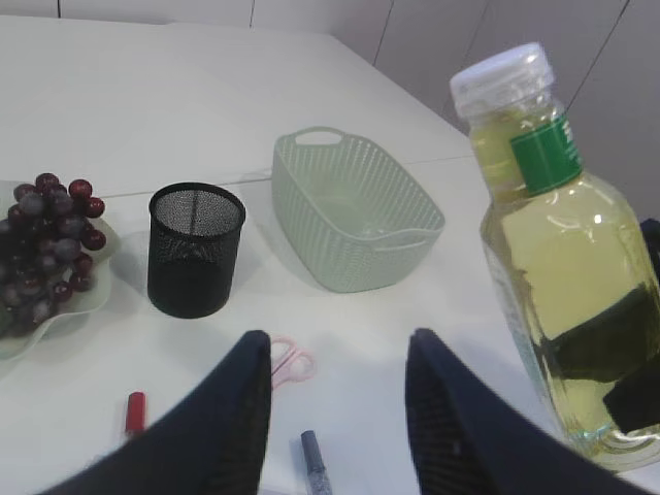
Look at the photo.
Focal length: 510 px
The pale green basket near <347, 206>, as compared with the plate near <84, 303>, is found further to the right in the image.
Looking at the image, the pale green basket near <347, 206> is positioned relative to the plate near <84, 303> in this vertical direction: up.
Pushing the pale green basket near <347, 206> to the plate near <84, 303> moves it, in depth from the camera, closer
